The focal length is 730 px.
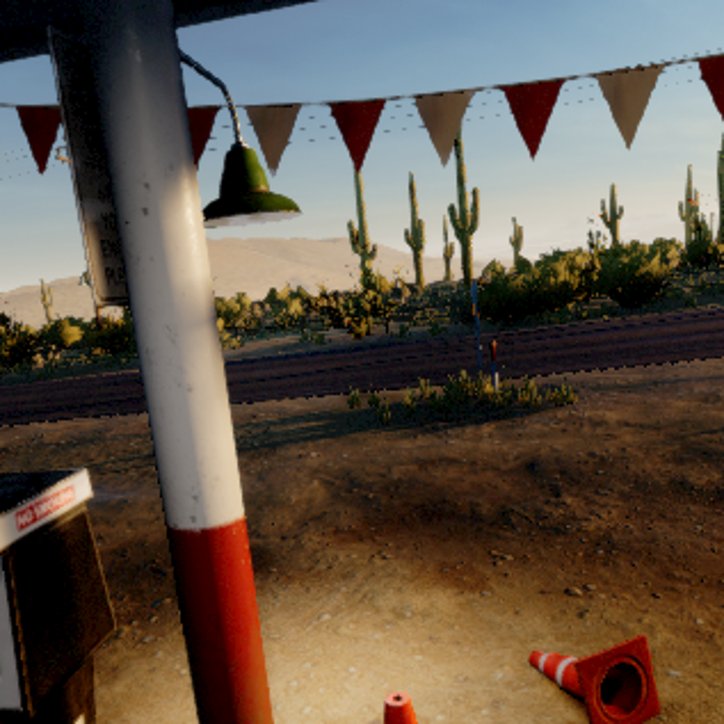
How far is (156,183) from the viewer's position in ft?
7.49

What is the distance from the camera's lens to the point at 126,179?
2.28m

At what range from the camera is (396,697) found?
2484 mm

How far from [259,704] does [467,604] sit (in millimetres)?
2680

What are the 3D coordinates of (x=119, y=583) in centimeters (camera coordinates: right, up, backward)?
(-204, -188, -588)

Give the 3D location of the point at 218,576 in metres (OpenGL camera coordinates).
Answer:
(-0.50, -0.75, -2.42)

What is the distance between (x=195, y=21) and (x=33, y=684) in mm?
3974

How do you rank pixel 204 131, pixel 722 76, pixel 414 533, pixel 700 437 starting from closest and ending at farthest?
pixel 722 76, pixel 204 131, pixel 414 533, pixel 700 437

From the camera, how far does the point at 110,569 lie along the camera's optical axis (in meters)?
6.20

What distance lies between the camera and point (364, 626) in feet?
15.6

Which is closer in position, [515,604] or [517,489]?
[515,604]

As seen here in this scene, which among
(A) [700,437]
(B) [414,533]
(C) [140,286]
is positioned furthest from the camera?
(A) [700,437]

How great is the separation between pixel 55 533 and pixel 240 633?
0.77 m

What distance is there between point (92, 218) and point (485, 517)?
4981mm

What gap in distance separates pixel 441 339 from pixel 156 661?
56.4 ft

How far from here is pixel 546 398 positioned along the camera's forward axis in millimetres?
10630

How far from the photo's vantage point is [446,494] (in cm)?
721

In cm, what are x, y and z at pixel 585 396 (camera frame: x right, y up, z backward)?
(321, -55, -1073)

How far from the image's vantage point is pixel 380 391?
13150mm

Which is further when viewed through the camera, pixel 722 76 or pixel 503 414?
pixel 503 414

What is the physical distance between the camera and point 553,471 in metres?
7.53

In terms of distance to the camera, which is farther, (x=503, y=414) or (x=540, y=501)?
(x=503, y=414)

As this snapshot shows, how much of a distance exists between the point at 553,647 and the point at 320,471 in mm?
4496
